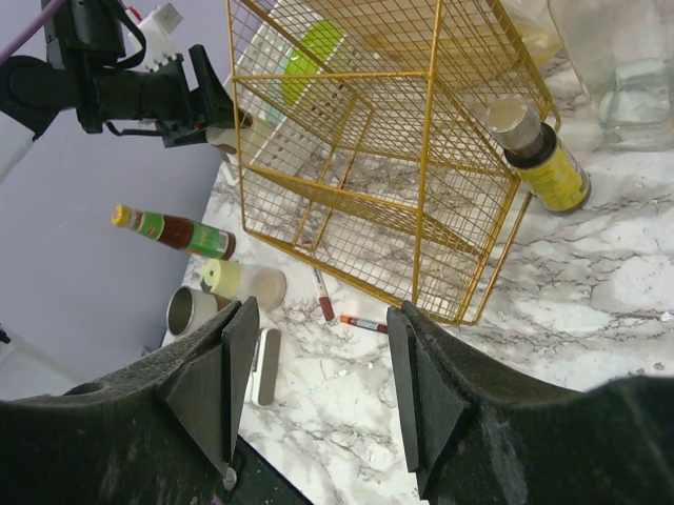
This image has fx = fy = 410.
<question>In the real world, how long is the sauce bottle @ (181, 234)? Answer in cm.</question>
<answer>About 19.1 cm</answer>
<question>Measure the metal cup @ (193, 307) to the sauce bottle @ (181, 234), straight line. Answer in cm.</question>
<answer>About 12.2 cm</answer>
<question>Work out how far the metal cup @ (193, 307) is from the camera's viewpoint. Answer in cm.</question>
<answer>About 59.4 cm</answer>
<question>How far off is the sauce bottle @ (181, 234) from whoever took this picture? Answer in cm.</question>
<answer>About 63.9 cm</answer>
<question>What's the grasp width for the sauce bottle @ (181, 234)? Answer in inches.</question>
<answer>About 1.8 in</answer>
